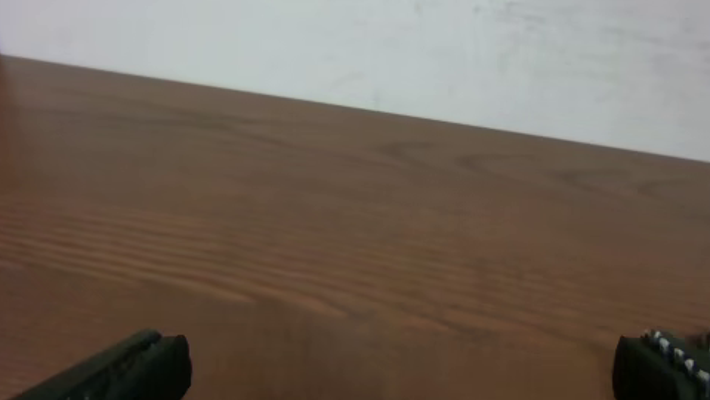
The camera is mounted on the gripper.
- Which one's further back, the spot at (56, 274) or the spot at (638, 80)?
- The spot at (638, 80).
- 25 centimetres: is the spot at (11, 101) farther than that from the camera? (Y/N)
- Y.
- Give me the range from the camera to the spot at (657, 46).
- 52.0 centimetres.
